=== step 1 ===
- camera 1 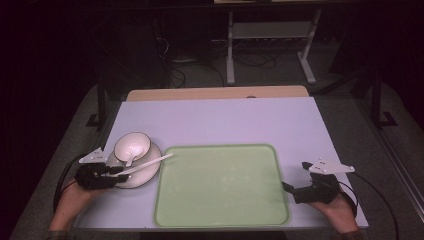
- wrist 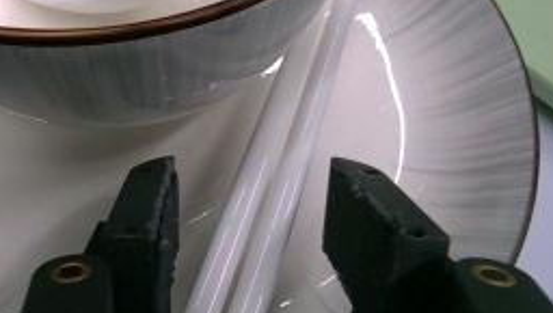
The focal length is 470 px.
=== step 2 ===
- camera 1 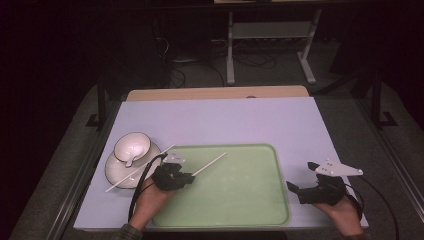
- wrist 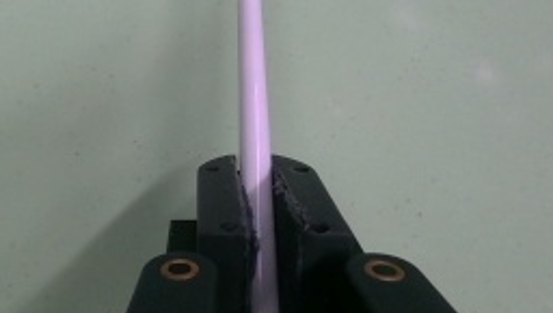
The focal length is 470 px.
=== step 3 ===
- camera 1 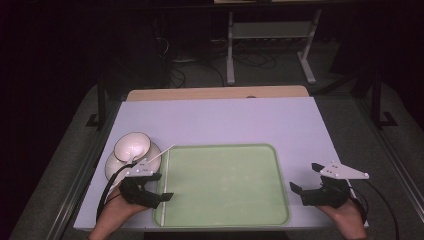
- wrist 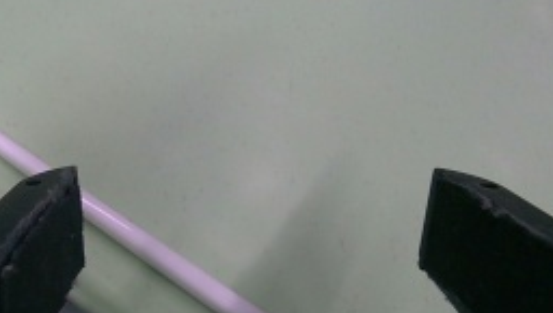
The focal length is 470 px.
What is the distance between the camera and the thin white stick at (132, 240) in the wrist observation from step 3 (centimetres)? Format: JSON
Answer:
{"result_cm": 12.8}
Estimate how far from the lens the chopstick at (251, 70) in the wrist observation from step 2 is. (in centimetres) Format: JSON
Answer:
{"result_cm": 13.5}
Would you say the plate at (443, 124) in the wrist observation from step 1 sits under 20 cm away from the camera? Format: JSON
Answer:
{"result": true}
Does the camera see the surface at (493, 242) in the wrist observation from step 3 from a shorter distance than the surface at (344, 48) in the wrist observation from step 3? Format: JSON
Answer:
{"result": true}
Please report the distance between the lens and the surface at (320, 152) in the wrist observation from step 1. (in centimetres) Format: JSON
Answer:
{"result_cm": 14.2}
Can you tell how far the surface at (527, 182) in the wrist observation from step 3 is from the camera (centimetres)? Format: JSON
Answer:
{"result_cm": 17.2}
